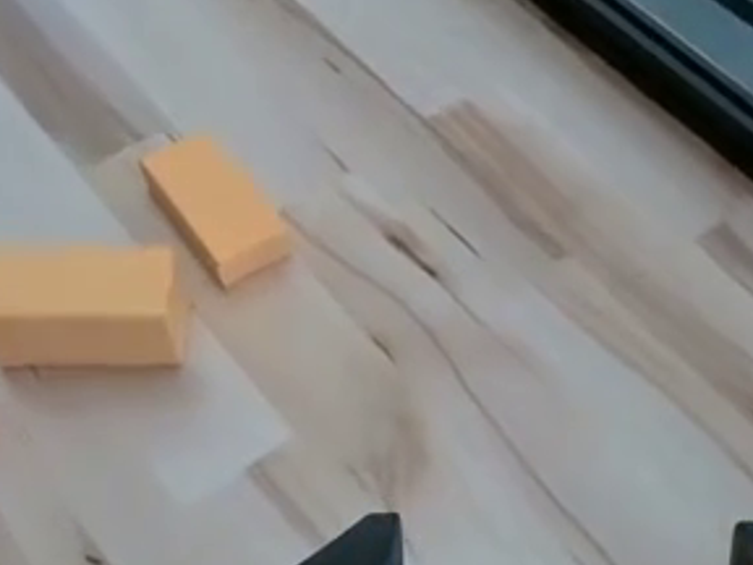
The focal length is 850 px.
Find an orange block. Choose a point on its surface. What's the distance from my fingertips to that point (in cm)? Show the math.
Where the fingertips would meet: pixel (580, 553), depth ≈ 10.9 cm
Orange block: pixel (74, 307), depth ≈ 26.8 cm
Forward = object depth - fingertip depth = 26.8 - 10.9 = 15.9 cm
Right of the fingertips ≈ -14.5 cm
Down from the fingertips ≈ -5.1 cm
Distance = √(forward² + right² + down²) = √(15.9² + (-14.5)² + (-5.1)²) = 22.1 cm
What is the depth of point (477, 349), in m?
0.31
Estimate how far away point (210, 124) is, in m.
0.35
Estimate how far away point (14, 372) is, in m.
0.29
